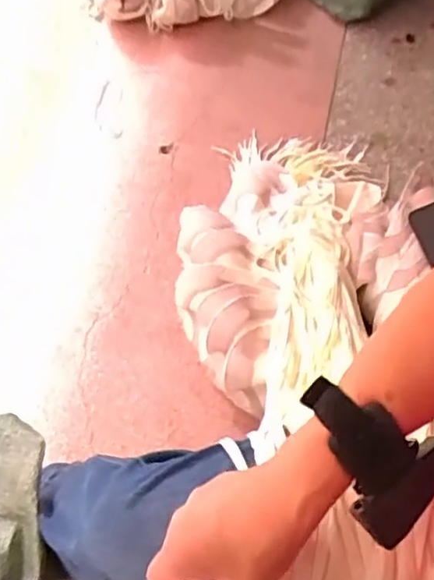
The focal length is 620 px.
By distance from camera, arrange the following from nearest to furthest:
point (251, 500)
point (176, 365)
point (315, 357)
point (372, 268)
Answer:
1. point (251, 500)
2. point (315, 357)
3. point (372, 268)
4. point (176, 365)

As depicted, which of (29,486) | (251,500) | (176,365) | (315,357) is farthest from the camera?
(176,365)

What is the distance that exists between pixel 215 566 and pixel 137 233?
80.5 cm

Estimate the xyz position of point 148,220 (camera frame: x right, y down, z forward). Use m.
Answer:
(-0.117, -0.121, 1.113)

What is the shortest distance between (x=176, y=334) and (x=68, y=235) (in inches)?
10.69

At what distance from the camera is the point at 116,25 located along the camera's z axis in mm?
1342

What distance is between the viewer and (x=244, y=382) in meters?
0.777

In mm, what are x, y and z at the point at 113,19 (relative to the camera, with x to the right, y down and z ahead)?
(-210, -555, 1339)

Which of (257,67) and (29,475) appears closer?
(29,475)

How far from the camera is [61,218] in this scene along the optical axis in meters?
1.118

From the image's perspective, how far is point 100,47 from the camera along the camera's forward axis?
1.370 m

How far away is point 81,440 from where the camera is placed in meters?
0.900

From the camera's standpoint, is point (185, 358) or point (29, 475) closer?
point (29, 475)

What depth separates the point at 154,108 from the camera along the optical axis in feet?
4.093

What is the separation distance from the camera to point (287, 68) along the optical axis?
1332mm

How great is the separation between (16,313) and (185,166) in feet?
1.328

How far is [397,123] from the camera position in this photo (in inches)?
48.43

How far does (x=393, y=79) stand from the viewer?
1293mm

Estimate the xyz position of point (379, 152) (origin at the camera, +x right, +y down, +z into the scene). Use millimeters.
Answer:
(313, -263, 1182)

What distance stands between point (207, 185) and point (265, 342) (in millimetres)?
455

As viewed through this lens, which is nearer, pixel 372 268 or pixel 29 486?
pixel 29 486

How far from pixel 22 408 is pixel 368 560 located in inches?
25.56

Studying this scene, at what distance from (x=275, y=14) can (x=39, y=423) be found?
99.9 cm
